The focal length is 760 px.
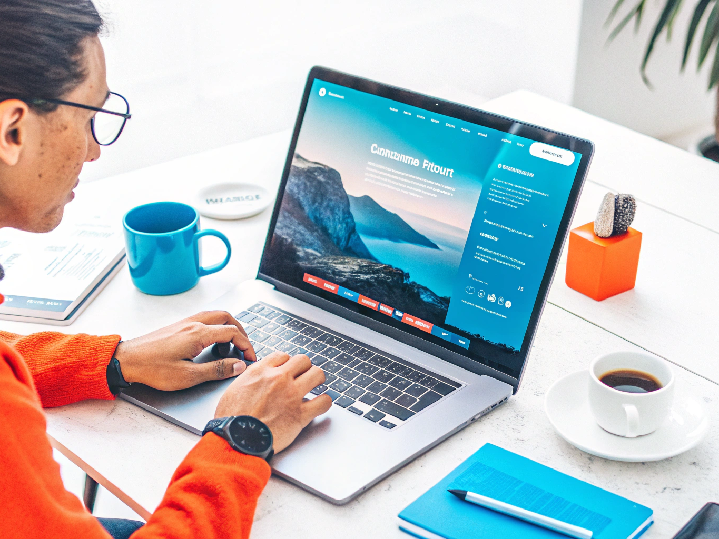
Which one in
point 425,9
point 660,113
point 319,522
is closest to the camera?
point 319,522

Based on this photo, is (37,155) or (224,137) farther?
(224,137)

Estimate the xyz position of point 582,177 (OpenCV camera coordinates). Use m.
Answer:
(0.25, -0.10, 0.87)

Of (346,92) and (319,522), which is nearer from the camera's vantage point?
(319,522)

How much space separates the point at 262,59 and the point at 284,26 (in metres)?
0.13

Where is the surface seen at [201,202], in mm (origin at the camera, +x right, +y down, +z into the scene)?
(-282, -120, 1355)

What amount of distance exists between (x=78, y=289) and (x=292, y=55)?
1.64 m

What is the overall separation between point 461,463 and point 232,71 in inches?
73.8

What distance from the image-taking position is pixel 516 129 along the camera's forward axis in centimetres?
92

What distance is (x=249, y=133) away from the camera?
2.58 m

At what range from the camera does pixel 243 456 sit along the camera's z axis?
0.76m

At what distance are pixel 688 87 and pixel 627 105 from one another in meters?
0.26

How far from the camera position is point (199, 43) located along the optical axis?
227cm

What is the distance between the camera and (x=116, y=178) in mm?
1454

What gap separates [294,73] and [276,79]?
77mm

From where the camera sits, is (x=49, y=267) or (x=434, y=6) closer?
(x=49, y=267)

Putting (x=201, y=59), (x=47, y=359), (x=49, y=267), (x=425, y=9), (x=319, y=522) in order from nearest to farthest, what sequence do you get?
1. (x=319, y=522)
2. (x=47, y=359)
3. (x=49, y=267)
4. (x=201, y=59)
5. (x=425, y=9)

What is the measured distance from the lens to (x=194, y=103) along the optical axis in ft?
7.79

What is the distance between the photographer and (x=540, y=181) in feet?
2.94

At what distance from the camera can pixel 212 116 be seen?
8.01 ft

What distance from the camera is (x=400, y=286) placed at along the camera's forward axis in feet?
3.28

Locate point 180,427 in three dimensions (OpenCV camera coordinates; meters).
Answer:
(-0.20, 0.18, 0.86)

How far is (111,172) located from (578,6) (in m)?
1.89
